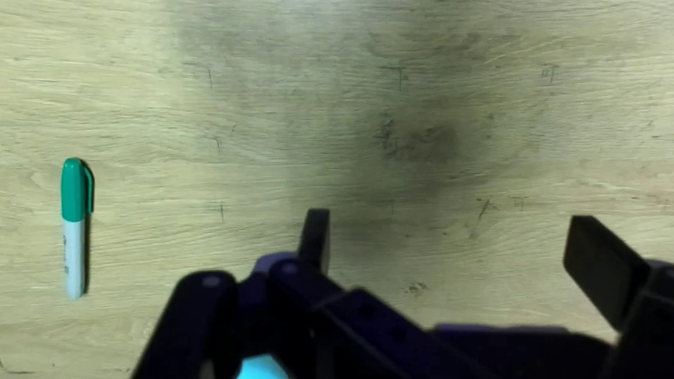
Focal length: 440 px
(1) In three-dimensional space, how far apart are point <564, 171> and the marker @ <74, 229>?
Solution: Around 427 mm
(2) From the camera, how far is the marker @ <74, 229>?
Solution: Around 383 mm
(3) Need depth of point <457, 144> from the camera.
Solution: Around 379 mm
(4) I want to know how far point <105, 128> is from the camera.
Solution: Around 366 mm
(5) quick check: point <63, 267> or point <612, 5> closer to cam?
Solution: Point <612, 5>
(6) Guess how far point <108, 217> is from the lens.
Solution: Around 399 mm
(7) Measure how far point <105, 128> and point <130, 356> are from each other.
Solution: Around 244 mm
